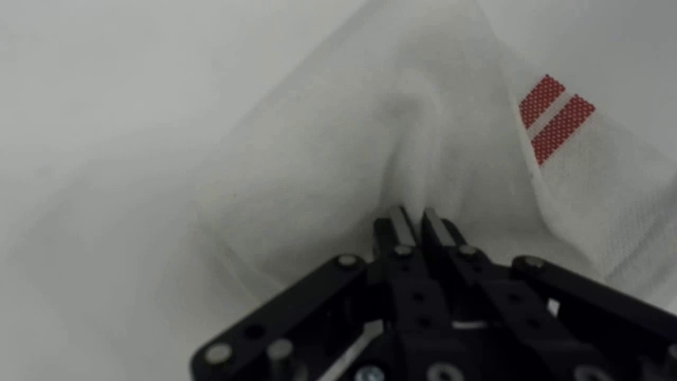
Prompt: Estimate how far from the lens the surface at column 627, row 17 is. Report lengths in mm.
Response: 177

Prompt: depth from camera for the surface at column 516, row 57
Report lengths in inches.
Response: 6.9

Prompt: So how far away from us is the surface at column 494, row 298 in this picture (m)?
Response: 0.099

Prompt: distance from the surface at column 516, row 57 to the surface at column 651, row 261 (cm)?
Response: 10.2

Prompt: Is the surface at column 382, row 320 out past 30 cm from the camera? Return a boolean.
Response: false

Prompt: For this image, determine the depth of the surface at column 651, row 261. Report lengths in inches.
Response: 6.2

